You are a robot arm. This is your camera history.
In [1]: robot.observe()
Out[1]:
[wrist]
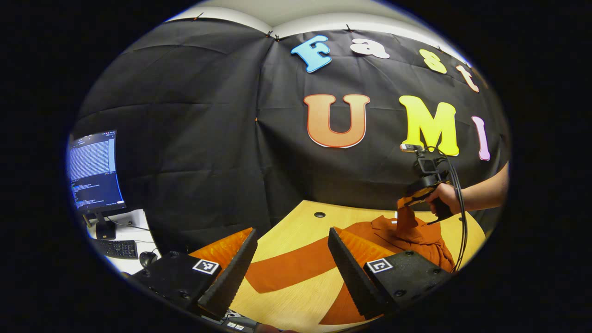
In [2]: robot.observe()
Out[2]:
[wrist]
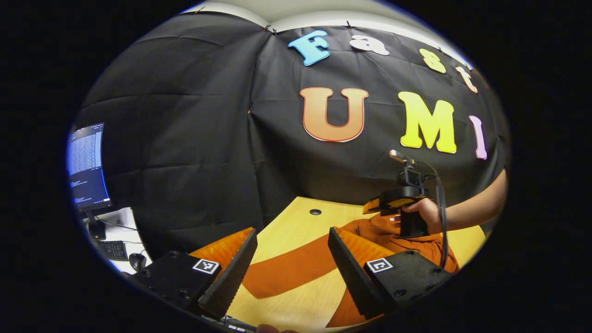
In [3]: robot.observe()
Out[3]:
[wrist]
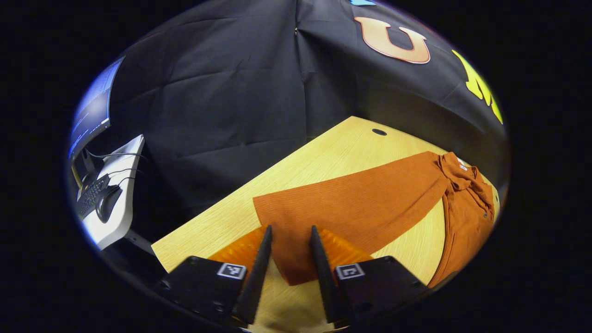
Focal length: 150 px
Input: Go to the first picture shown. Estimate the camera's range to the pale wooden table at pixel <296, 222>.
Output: ~590 millimeters.
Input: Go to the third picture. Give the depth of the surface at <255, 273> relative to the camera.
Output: ~63 millimeters.
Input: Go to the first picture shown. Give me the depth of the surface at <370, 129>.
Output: ~611 millimeters.
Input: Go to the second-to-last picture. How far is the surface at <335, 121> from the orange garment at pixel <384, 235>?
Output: ~593 millimeters.
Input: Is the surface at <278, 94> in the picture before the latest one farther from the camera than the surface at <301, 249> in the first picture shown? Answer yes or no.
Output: Yes.
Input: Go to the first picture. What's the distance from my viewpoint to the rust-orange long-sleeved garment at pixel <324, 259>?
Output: ~350 millimeters.
